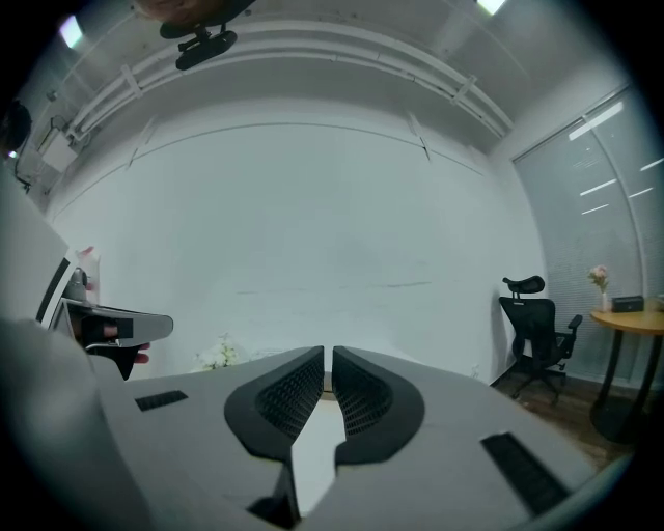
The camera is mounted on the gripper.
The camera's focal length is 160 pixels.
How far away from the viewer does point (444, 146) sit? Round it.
approx. 99 cm
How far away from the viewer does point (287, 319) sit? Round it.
approx. 65 cm
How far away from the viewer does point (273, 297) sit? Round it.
approx. 66 cm
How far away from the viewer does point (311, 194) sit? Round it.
approx. 74 cm
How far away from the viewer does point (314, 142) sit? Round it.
approx. 79 cm
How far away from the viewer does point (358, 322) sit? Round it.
approx. 69 cm
